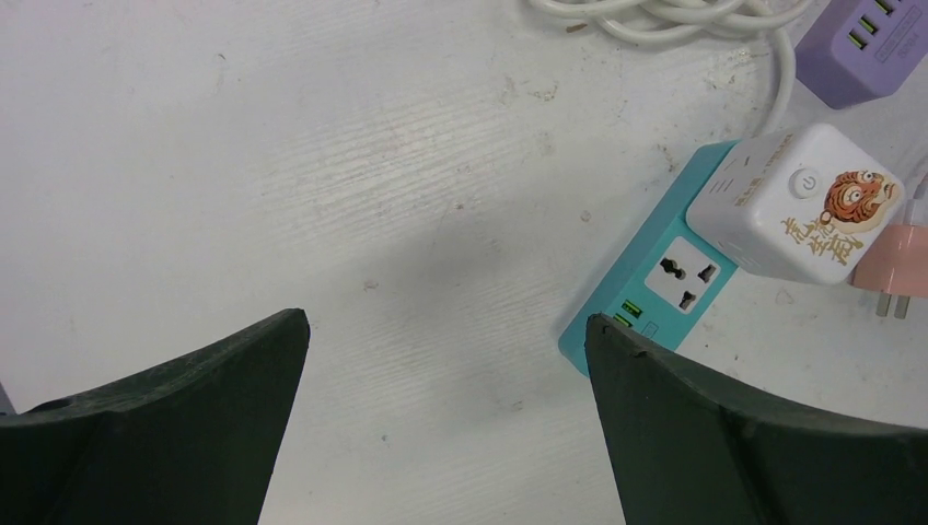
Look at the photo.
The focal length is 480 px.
### Could you work out how far sideways the hand needs to shift to line up with the purple power strip? Round it.
right: 22 centimeters

### Report the distance the purple power strip lies ahead of the fingertips along the gripper's heading. Round it.
18 centimeters

